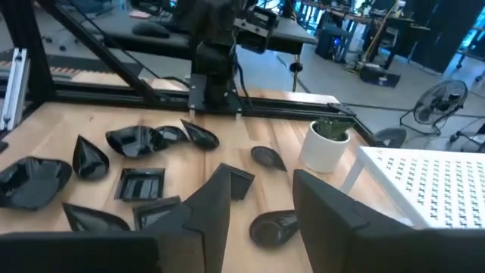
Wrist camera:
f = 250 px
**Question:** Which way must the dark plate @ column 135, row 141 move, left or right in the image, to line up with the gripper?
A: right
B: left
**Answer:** A

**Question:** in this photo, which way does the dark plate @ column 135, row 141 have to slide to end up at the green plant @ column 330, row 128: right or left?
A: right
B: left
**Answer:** A

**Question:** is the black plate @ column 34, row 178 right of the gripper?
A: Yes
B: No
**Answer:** B

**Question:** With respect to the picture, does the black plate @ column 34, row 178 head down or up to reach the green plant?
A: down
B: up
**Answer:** B

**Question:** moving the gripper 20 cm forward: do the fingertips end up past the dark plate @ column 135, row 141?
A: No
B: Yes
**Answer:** A

